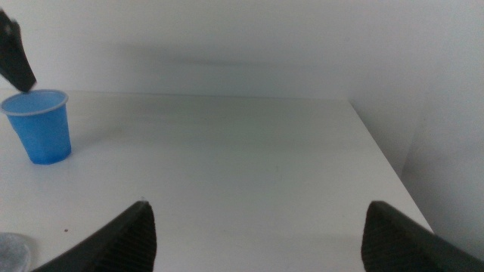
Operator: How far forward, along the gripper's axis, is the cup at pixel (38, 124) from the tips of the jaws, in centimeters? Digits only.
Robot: 27.4
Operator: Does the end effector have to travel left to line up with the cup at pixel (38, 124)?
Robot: yes
